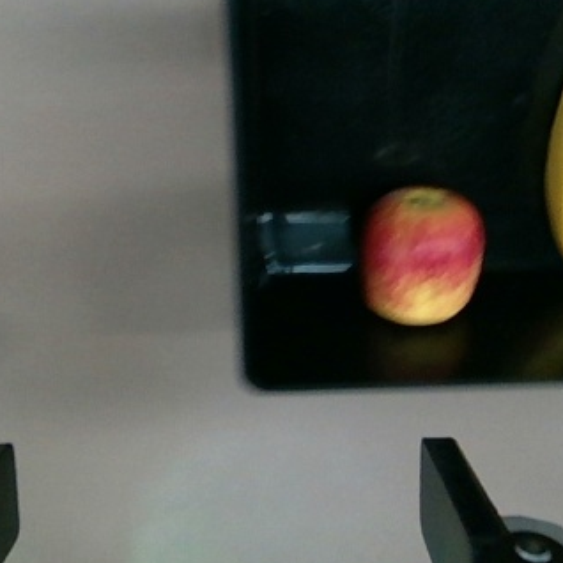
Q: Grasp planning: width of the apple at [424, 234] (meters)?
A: 0.065m.
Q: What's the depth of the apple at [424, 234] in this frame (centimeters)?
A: 36.3cm.
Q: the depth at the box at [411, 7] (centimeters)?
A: 36.5cm.
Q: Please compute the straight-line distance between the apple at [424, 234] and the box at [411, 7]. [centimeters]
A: 12.1cm.
